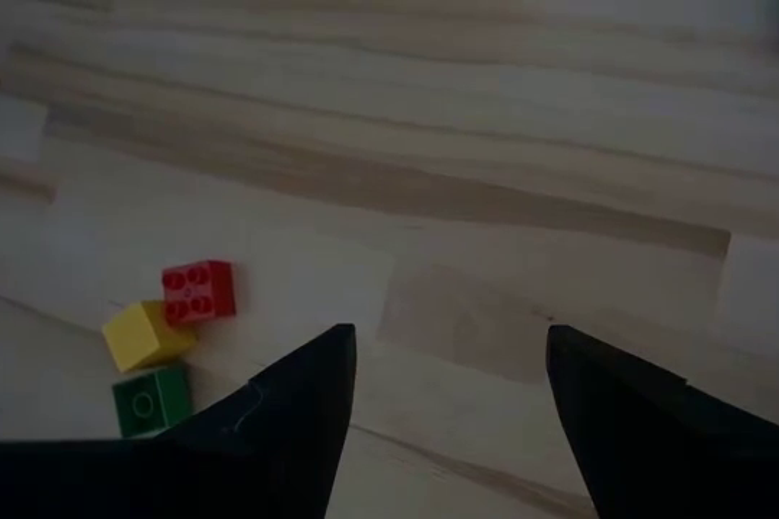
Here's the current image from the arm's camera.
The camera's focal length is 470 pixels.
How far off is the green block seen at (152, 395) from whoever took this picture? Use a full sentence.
From the lens, the green block seen at (152, 395) is about 257 millimetres away.
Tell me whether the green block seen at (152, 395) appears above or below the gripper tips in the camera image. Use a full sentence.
The green block seen at (152, 395) appears below the gripper tips in the camera image.
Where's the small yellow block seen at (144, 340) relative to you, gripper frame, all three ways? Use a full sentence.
Relative to the jaws and in their own frame, the small yellow block seen at (144, 340) is 154 millimetres to the left, 72 millimetres down and 122 millimetres forward.
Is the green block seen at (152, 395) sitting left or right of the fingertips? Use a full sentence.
To reach the green block seen at (152, 395), the hand has to go left.
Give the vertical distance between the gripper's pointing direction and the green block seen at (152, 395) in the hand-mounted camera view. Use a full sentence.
Looking through the wrist camera, the vertical separation between the gripper's forward line and the green block seen at (152, 395) is 104 millimetres down.
